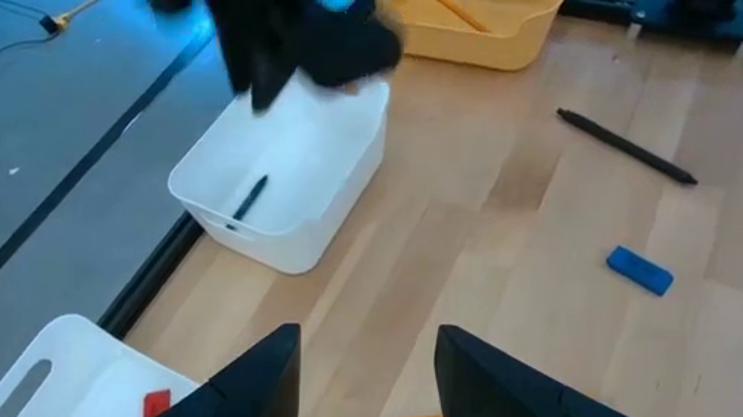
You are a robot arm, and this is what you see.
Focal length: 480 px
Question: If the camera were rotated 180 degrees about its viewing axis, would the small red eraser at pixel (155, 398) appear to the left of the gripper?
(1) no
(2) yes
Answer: 1

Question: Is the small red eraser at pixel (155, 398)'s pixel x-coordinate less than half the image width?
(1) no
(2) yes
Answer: 2

